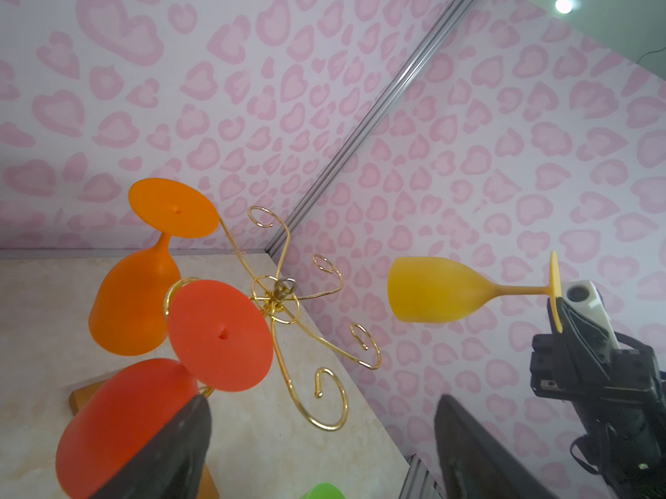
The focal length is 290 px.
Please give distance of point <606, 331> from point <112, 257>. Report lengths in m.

That's roughly 0.785 m.

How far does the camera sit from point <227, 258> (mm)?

Roughly 802 mm from the viewpoint.

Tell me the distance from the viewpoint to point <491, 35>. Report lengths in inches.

It's 28.6 in away.

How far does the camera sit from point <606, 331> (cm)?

About 32.6 cm from the camera.

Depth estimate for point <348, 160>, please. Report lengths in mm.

About 901 mm from the camera.

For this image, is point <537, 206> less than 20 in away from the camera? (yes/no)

No.

